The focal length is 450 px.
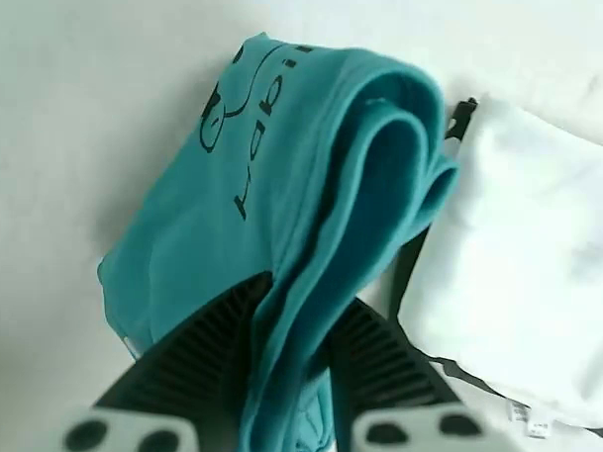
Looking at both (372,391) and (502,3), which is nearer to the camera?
(372,391)

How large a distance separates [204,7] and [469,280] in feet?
0.654

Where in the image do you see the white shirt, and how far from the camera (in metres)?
[519, 275], 0.230 metres

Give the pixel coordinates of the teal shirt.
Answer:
[182,244]

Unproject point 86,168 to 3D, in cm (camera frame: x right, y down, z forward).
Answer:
(-11.5, -3.1, 24.4)

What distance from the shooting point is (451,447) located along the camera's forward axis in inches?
2.77

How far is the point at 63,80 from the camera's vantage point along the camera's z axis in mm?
240

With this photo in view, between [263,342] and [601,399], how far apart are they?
0.220 meters

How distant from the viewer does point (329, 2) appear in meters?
0.247

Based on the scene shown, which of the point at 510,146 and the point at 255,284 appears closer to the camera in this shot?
the point at 255,284

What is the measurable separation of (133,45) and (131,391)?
0.209 metres

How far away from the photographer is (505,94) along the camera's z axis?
25.9cm

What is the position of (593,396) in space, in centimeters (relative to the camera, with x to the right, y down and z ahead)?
(15.6, 9.1, 23.5)

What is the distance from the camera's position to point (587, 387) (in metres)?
0.234

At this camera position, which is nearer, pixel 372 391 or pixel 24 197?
pixel 372 391

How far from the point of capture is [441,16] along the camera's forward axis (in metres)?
0.252

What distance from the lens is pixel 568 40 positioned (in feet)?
0.851

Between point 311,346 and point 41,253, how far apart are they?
0.198 metres

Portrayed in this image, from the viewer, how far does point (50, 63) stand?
0.239 meters
